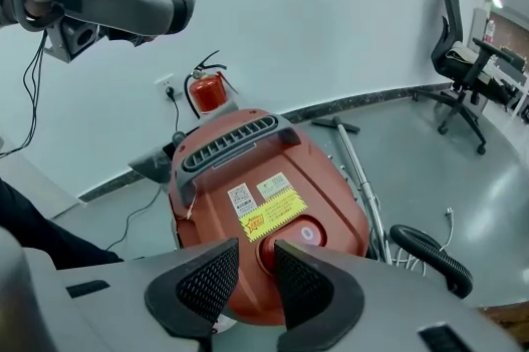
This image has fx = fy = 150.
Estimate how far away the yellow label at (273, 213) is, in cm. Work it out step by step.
Actual size ~ 5.8 cm
Opposite edges: (245, 231), (299, 197)
Apparent size = sqrt((299 - 245)**2 + (231 - 197)**2) = 64 px
Distance from the camera = focal length * actual size / apparent size = 150 * 5.8 / 64 = 13.6 cm
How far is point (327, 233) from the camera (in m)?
0.12
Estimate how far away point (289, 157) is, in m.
0.16
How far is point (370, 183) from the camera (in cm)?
54.2
